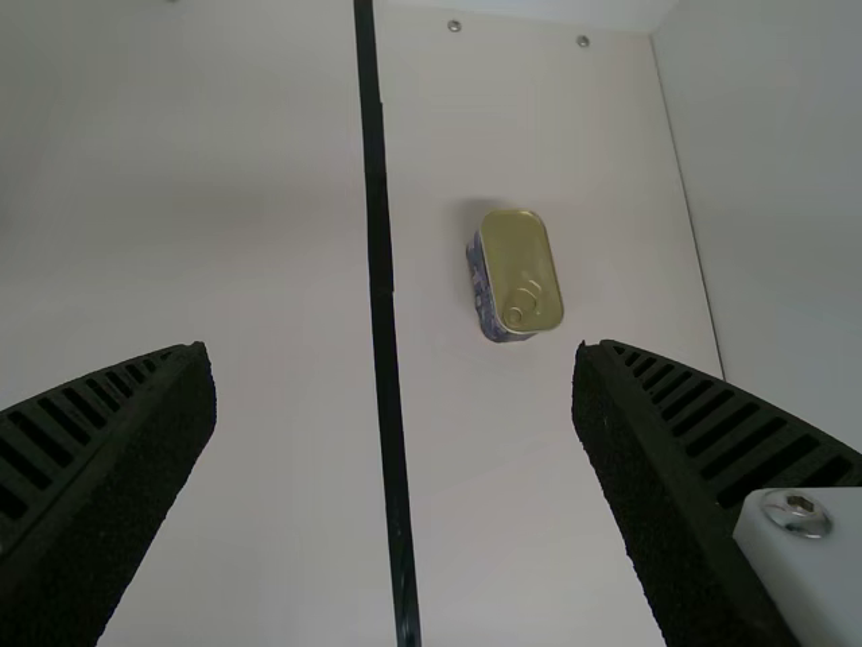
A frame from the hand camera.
How long is the tin at its longest point?
=> 10.5 cm.
Estimate the tin's real width, not how big it looks in the image.
=> 6.6 cm.
I want to know how far the tin is from the camera.
=> 40.8 cm.
